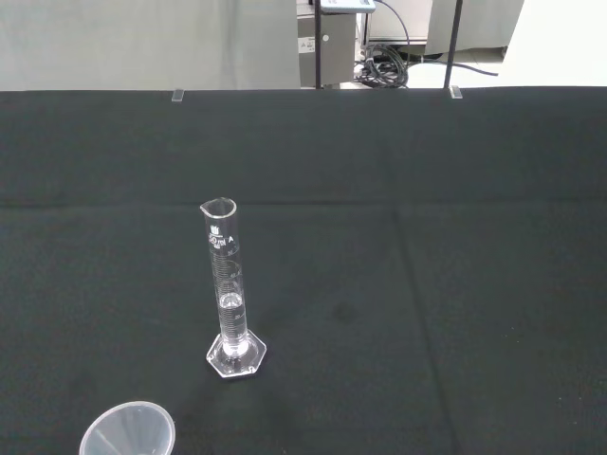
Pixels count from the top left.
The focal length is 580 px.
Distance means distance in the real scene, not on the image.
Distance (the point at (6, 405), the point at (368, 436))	347 millimetres
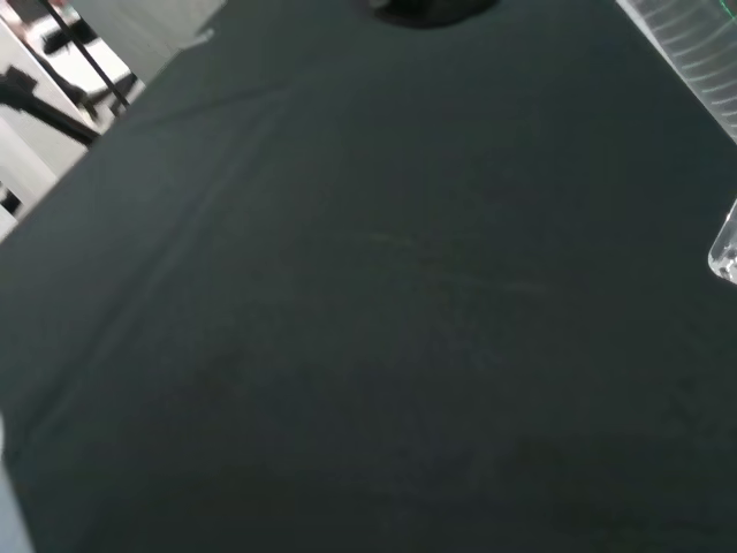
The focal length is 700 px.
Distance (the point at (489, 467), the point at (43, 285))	375 millimetres
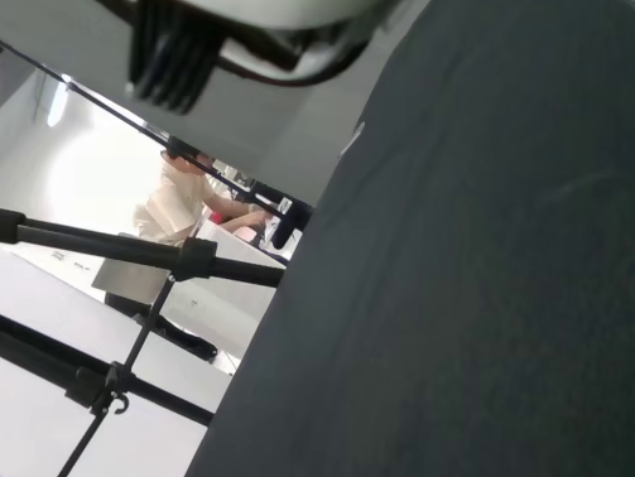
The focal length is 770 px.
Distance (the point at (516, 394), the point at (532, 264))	51 millimetres
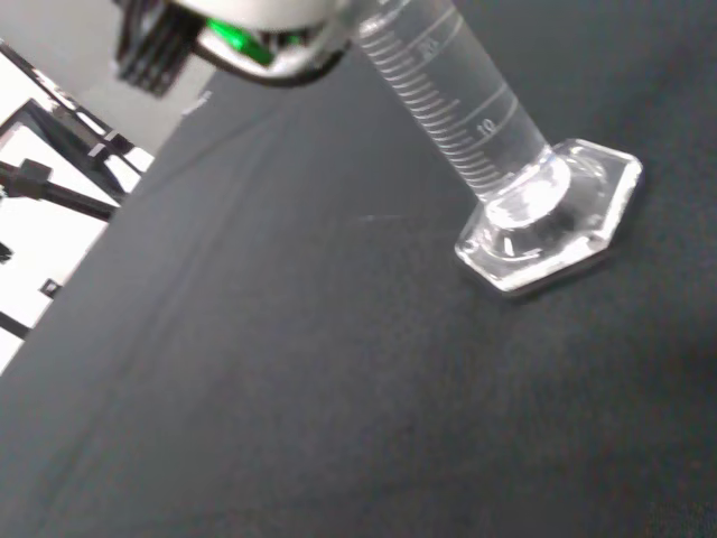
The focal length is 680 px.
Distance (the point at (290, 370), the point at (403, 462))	84 millimetres
